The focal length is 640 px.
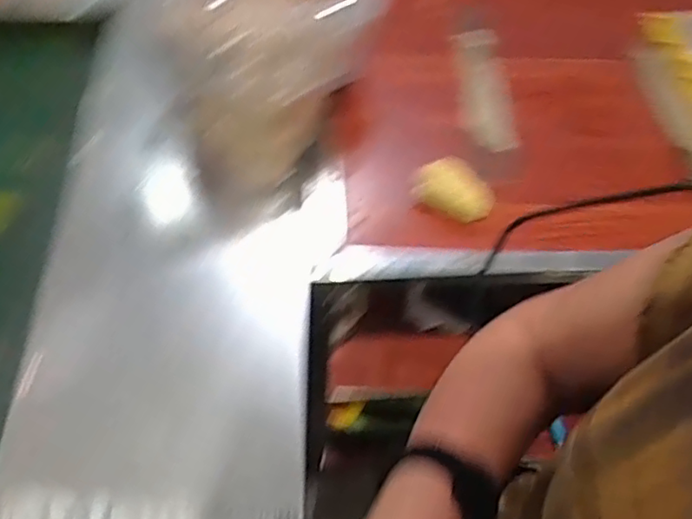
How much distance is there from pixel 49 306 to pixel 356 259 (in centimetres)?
34.4

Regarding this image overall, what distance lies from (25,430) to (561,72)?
71.8 cm

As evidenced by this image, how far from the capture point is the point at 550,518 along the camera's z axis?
33.9 centimetres

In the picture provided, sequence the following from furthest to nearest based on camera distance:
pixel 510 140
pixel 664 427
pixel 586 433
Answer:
pixel 510 140, pixel 586 433, pixel 664 427

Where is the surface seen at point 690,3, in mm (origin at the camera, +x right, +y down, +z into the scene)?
(598, -444, 1115)

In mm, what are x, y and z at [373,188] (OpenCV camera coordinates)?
(34, -86, 780)

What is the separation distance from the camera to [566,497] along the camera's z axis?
327 mm

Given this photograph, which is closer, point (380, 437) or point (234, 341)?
point (234, 341)

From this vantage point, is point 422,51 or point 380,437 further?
point 380,437

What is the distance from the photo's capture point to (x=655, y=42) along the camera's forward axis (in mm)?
783

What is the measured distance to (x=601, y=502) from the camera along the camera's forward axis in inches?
11.97

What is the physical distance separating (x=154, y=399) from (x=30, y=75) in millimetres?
615

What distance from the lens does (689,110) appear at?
749mm

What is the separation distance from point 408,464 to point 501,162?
1.758ft

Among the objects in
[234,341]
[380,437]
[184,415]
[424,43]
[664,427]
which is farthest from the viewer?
[380,437]

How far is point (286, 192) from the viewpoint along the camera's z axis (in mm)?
761

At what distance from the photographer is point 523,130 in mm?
780

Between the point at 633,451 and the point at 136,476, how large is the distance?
43.0 centimetres

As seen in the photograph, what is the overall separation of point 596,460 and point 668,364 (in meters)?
0.062

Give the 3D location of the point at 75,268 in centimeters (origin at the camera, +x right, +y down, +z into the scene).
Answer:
(-30.0, 1.0, 71.4)

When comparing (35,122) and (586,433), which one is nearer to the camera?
(586,433)

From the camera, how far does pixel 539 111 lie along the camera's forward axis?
30.92 inches

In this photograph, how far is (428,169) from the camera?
2.277ft
